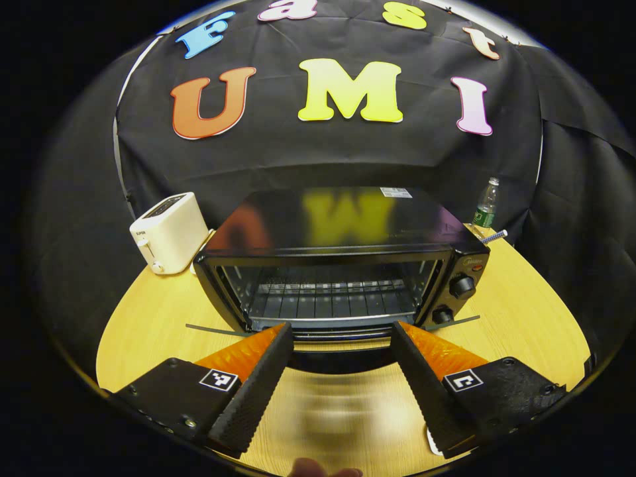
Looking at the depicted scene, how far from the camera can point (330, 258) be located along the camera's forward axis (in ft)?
0.604

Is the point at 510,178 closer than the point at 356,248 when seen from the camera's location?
No

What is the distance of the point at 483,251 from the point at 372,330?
192 millimetres

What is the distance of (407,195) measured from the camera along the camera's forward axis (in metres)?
0.305

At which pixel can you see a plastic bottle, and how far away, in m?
[485,207], 0.413 m

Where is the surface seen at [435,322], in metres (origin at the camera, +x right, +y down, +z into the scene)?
(0.159, 0.134, 0.239)

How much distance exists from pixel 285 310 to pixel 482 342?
1.078ft

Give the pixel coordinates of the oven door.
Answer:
[340,360]

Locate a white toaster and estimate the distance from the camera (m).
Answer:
[169,233], 0.390 m

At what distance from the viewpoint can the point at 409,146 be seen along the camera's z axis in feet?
1.888

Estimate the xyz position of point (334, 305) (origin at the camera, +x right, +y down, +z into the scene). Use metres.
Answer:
(0.022, 0.109, 0.293)

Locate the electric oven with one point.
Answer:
(339,265)

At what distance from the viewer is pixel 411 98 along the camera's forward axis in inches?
19.36

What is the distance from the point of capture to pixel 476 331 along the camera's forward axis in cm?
25.2

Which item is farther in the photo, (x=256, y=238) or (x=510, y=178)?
(x=510, y=178)

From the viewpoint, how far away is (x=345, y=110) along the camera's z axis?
530 millimetres

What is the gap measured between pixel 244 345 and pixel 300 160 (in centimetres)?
59.6

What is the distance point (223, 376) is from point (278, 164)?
24.69 inches

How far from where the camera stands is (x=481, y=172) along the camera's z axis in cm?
58.2

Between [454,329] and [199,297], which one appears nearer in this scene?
[454,329]

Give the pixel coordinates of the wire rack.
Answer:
(329, 295)

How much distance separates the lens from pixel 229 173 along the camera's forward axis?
59.7 cm
